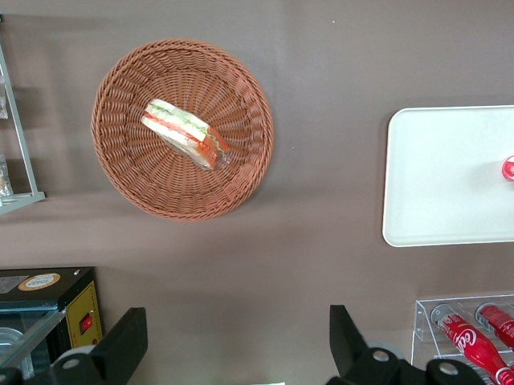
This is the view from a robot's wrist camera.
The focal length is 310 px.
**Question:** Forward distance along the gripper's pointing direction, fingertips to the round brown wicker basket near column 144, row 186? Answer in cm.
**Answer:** 40.0 cm

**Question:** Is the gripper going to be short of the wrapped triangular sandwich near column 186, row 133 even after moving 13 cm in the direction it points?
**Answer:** Yes

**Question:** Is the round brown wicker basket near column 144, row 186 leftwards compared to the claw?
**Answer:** Yes

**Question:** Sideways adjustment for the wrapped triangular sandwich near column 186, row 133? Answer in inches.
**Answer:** 3.6 in to the left

